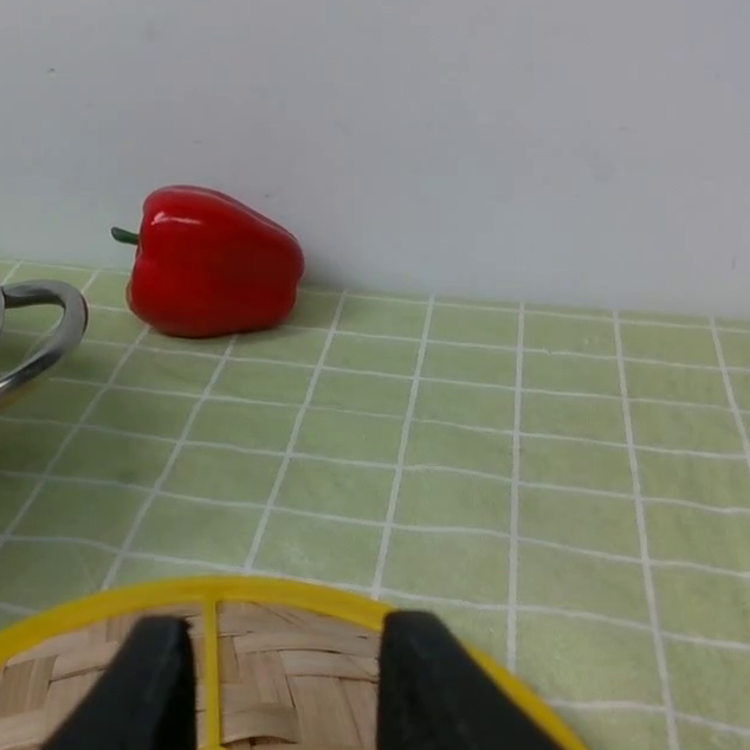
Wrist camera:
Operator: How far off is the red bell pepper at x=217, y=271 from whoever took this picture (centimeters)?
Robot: 51.0
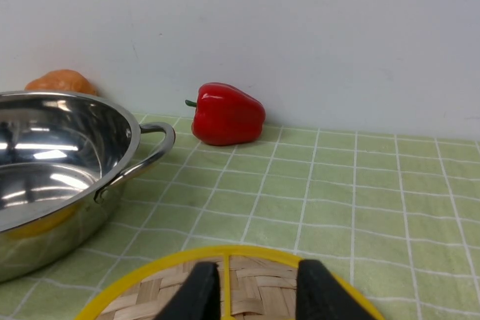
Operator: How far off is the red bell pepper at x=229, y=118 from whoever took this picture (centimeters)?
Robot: 51.0
